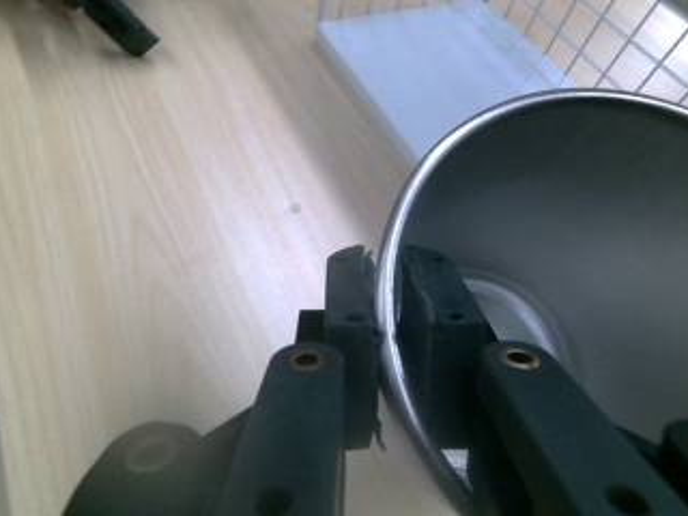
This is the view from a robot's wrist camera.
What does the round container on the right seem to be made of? It seems to be made of shiny metal, such as stainless steel.
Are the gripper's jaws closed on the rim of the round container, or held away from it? The jaws are closed on the rim, with one on each side of it.
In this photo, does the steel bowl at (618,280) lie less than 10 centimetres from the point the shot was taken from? No
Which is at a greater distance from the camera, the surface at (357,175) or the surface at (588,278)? Of the surface at (357,175) and the surface at (588,278), the one farther from the camera is the surface at (357,175).
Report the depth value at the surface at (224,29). In camera coordinates, the surface at (224,29) has a depth of 34 centimetres.
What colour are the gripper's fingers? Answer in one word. Black
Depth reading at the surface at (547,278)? From the look of it, the surface at (547,278) is 17 centimetres from the camera.
